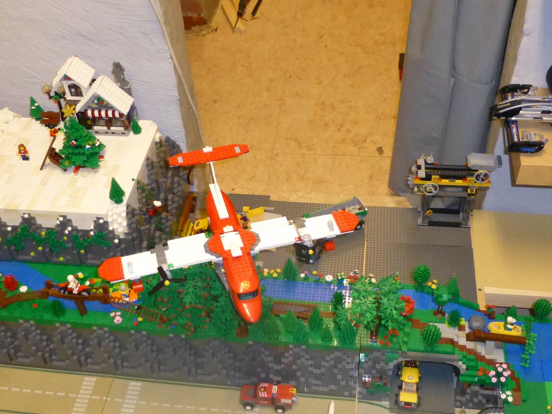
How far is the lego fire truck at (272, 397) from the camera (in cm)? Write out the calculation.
Endpoints: (240, 395), (297, 400)
Physical size ≈ 11.6 cm
Size in pixels = √((297 - 240)² + (400 - 395)²) = 57 px
Focal length ≈ 650 px
Distance = focal length × physical size / size in pixels = 650 × 11.6 / 57 = 132.3 cm
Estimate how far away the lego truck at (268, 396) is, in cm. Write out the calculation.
Endpoints: (240, 394), (297, 399)
Physical size ≈ 11.6 cm
Size in pixels = √((297 - 240)² + (399 - 394)²) = 57 px
Distance = focal length × physical size / size in pixels = 650 × 11.6 / 57 = 132.3 cm
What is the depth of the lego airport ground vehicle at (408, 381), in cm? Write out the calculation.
Endpoints: (410, 360), (407, 409)
Physical size ≈ 9.8 cm
Size in pixels = √((410 - 407)² + (409 - 360)²) = 49 px
Distance = focal length × physical size / size in pixels = 650 × 9.8 / 49 = 130.0 cm
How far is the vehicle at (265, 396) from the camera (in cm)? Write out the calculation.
Endpoints: (240, 395), (297, 400)
Physical size ≈ 11.6 cm
Size in pixels = √((297 - 240)² + (400 - 395)²) = 57 px
Distance = focal length × physical size / size in pixels = 650 × 11.6 / 57 = 132.3 cm
